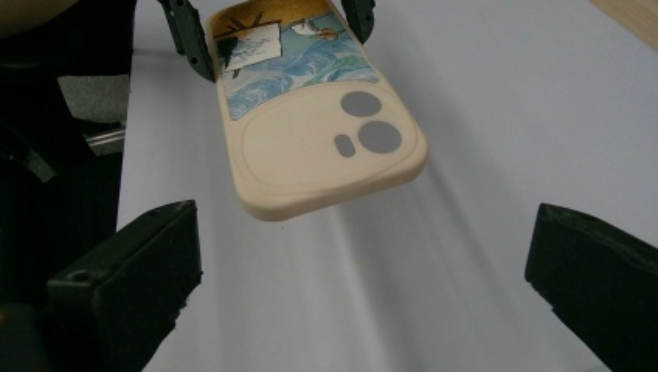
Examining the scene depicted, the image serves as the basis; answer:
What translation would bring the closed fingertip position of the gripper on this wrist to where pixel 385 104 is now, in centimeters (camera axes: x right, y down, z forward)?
(1.6, -4.4, 3.3)

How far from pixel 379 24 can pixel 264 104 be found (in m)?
0.272

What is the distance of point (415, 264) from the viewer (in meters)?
0.231

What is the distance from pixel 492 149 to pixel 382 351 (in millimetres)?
177

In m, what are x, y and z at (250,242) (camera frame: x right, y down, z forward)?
(-0.058, 0.042, 0.254)

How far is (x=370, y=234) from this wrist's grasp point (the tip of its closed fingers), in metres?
0.138

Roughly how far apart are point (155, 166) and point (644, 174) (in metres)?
0.391

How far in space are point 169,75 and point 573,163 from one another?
15.38 inches

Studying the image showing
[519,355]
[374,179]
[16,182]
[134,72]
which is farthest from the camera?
[134,72]

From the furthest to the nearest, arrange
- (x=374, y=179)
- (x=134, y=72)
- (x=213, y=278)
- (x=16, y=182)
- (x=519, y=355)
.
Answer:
(x=134, y=72) > (x=16, y=182) > (x=213, y=278) > (x=519, y=355) > (x=374, y=179)

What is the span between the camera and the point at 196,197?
280 millimetres

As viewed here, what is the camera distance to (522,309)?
0.208 metres

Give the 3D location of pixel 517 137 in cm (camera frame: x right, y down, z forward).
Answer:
(15.5, -4.1, 27.4)

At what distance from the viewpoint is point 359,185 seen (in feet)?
0.414

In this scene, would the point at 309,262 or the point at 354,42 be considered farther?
the point at 309,262

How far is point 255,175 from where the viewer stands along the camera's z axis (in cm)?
13.2

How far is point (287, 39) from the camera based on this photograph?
180mm

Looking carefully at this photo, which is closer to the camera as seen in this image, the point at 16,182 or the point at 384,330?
the point at 384,330

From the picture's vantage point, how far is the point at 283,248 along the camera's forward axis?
0.248 meters

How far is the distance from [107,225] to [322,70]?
10.54 inches

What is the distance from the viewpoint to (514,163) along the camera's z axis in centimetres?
26.2

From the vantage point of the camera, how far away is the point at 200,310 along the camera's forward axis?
23.1cm

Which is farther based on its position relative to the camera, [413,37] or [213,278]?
[413,37]

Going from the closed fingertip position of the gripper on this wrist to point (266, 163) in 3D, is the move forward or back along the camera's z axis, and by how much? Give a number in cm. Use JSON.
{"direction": "forward", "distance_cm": 2.2}

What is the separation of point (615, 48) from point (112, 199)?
497mm

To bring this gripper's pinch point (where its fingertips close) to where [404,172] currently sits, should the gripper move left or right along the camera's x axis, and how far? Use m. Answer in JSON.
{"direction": "right", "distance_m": 0.020}

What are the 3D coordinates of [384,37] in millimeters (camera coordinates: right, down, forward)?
(60, -158, 356)
